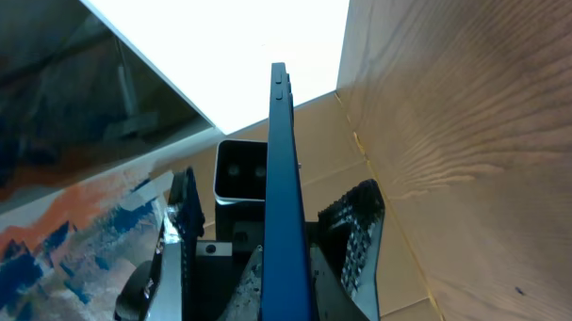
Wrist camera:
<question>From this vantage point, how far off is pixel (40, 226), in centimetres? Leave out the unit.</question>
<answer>79.2</answer>
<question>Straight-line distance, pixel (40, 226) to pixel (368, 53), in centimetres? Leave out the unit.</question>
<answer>91.5</answer>
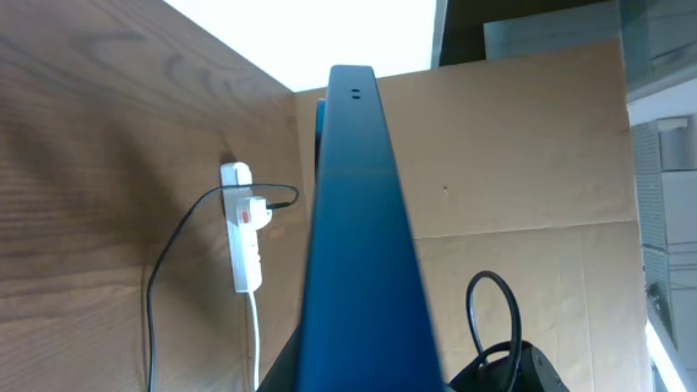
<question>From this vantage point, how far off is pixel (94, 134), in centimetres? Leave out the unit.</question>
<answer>38.8</answer>
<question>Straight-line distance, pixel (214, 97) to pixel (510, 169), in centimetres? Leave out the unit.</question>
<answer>67.1</answer>
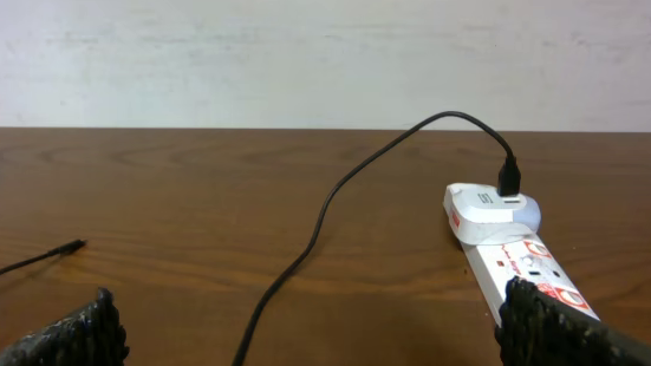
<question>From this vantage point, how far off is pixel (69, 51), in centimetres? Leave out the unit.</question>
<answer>56.4</answer>
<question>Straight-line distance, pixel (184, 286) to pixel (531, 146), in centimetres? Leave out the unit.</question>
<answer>48.8</answer>
